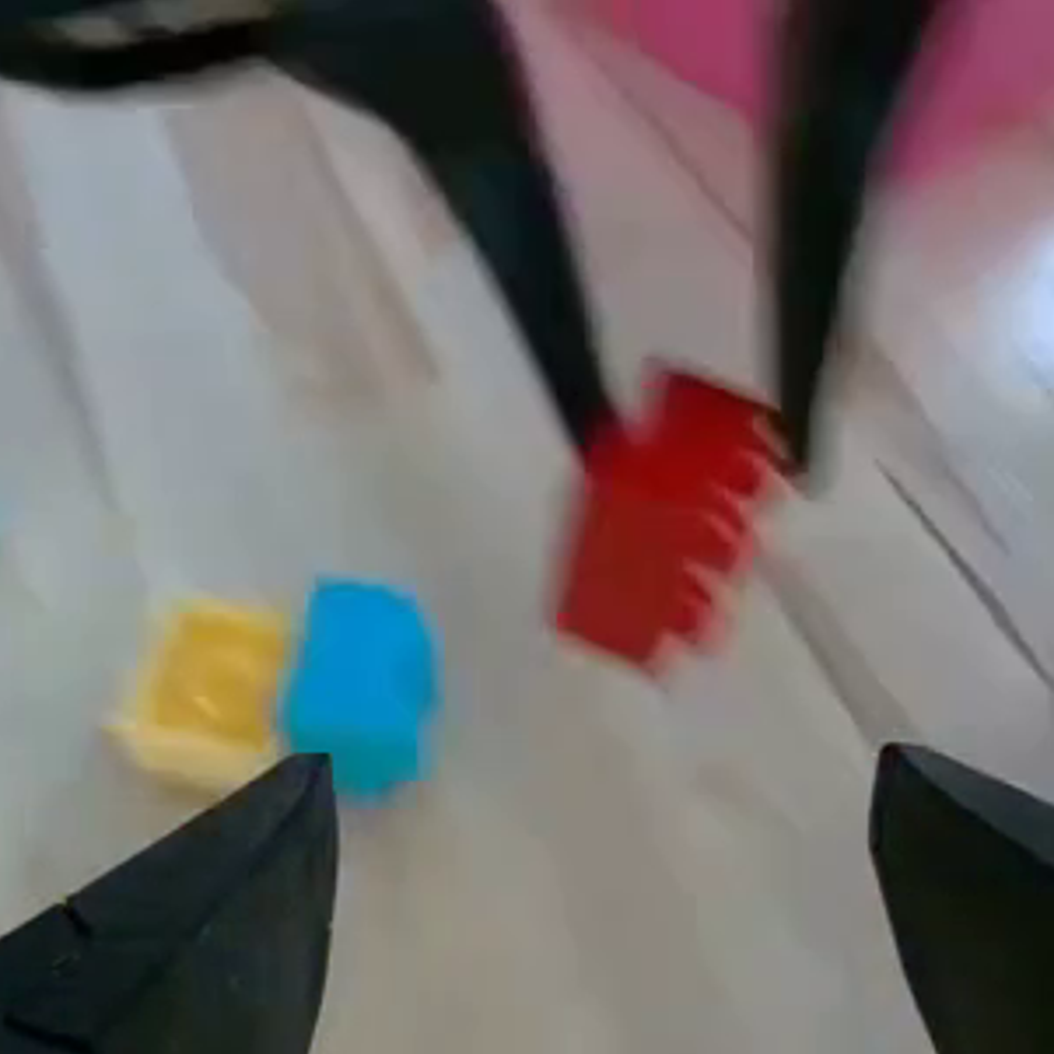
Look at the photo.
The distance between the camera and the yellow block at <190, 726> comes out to 218 mm.
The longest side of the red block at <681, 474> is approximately 41 mm.
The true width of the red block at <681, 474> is 24 mm.
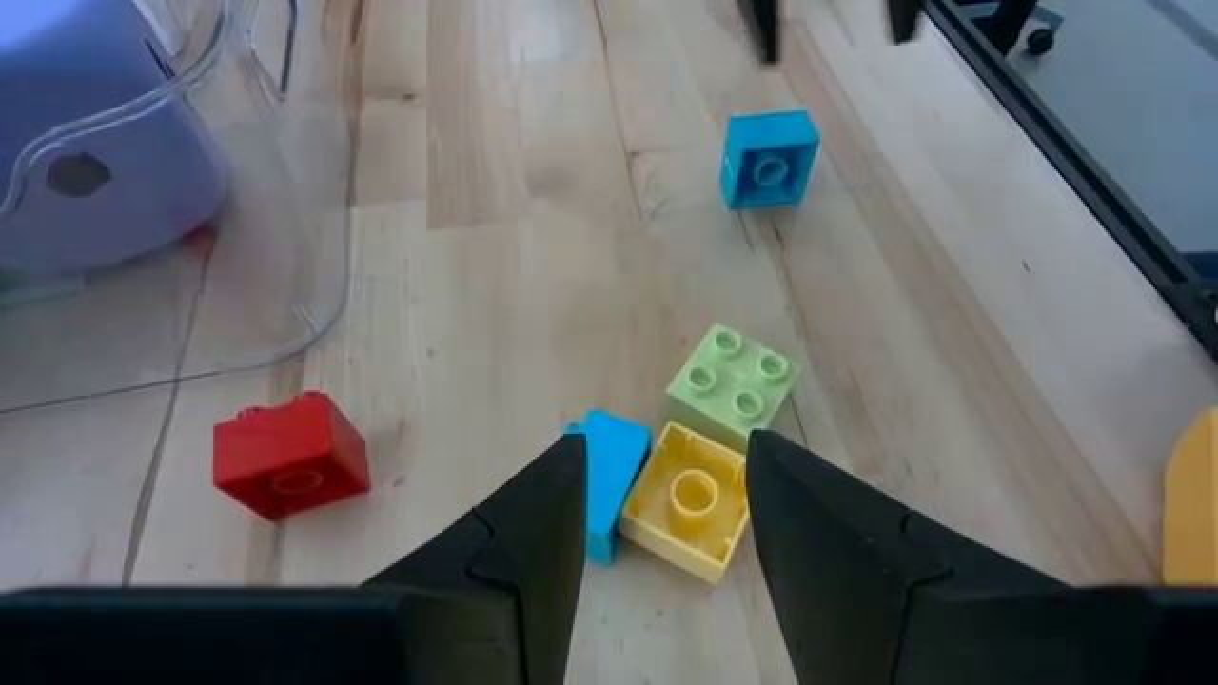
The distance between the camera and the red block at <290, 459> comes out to 167 mm.
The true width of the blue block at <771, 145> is 35 mm.
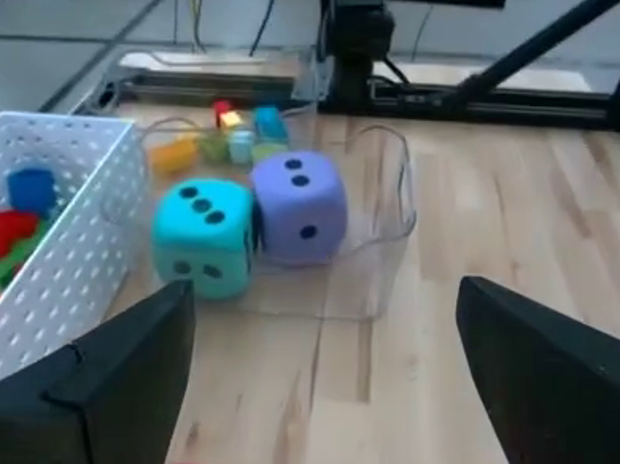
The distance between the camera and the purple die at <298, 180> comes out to 481 mm.
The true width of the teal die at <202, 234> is 83 mm.
